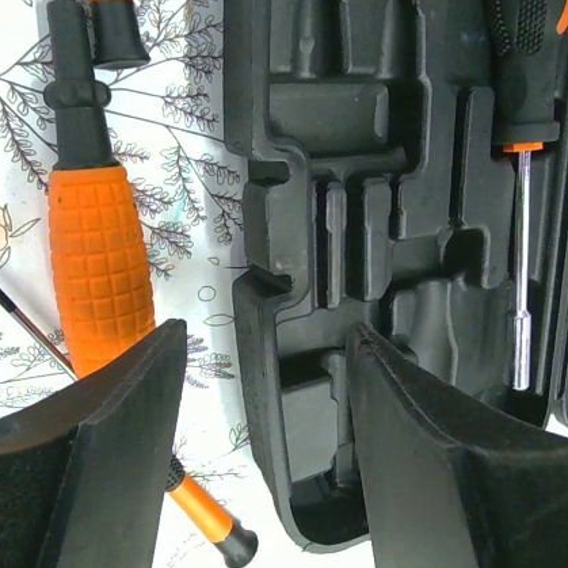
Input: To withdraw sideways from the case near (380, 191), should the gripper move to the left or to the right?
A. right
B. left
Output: B. left
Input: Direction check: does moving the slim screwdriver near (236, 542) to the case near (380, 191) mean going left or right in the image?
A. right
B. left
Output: A. right
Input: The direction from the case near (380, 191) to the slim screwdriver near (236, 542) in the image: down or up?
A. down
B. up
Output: A. down
